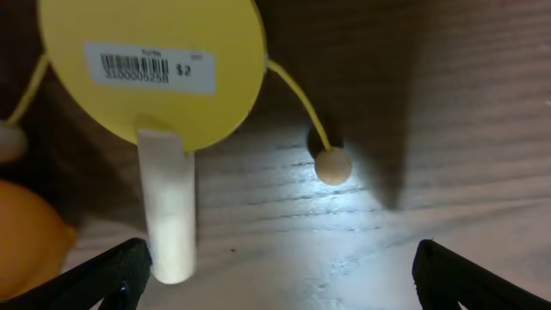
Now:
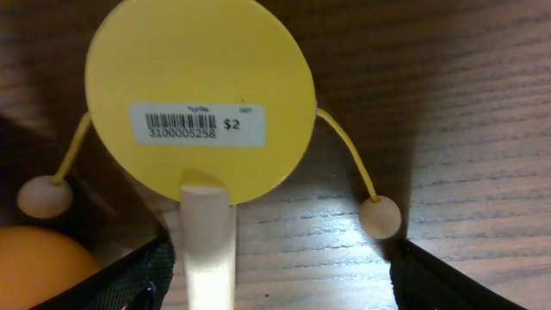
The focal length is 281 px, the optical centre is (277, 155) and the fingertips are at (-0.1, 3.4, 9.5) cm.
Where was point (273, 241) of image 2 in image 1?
[235, 194]
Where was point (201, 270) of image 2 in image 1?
[161, 226]
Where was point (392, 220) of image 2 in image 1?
[343, 167]
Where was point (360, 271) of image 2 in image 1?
[319, 223]
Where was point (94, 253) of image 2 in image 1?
[57, 206]
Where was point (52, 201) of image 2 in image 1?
[5, 145]
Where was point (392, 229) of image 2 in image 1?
[344, 176]
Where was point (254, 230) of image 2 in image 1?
[215, 182]
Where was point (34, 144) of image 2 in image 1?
out of view
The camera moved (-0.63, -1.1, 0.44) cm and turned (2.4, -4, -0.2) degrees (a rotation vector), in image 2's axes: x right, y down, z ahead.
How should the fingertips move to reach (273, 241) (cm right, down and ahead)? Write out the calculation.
Match in image 1: (235, 194)
Lens distortion: small
With the camera's turn undone = (235, 194) rotated by (-2.4, 4, 0.2) degrees = (255, 206)
Parallax in y = 206 - 241 = -35 px
Pixels from centre = 206 - 155 = 51 px
Depth = (focal length * move down - pixels from centre * move ahead) / parallax = (281 * (-1.1) - 51 * 0.44) / (-35) = (-309.1 - 22.44) / (-35) = -331.54 / (-35) = 9.5 cm
Right of the camera = (x - centre x) * depth / focal length = (273 - 277) * 9.5 / 281 = -0.1 cm
Down from the camera = (y - centre y) * depth / focal length = (241 - 155) * 9.5 / 281 = 2.9 cm
Offset = (right, down, depth) - fingertips = (-0.1, 2.9, 9.5) - (-0.1, 3.4, 9.5) = (0.0, -0.5, 0.0) cm
If I closed now, would that point be between the fingertips? yes
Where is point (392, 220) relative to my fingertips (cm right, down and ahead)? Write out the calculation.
Match in image 1: (343, 167)
Lens distortion: small
With the camera's turn undone = (343, 167) rotated by (-2.4, 4, 0.2) degrees = (364, 179)
Parallax in y = 179 - 220 = -41 px
Pixels from centre = 179 - 155 = 24 px
Depth = (focal length * move down - pixels from centre * move ahead) / parallax = (281 * (-1.1) - 24 * 0.44) / (-41) = (-309.1 - 10.56) / (-41) = -319.66 / (-41) = 7.8 cm
Right of the camera = (x - centre x) * depth / focal length = (392 - 277) * 7.8 / 281 = 3.2 cm
Down from the camera = (y - centre y) * depth / focal length = (220 - 155) * 7.8 / 281 = 1.8 cm
Offset = (right, down, depth) - fingertips = (3.2, 1.8, 7.8) - (-0.1, 3.4, 9.5) = (3.3, -1.6, -1.7) cm
If I closed now, would that point be between the fingertips? no
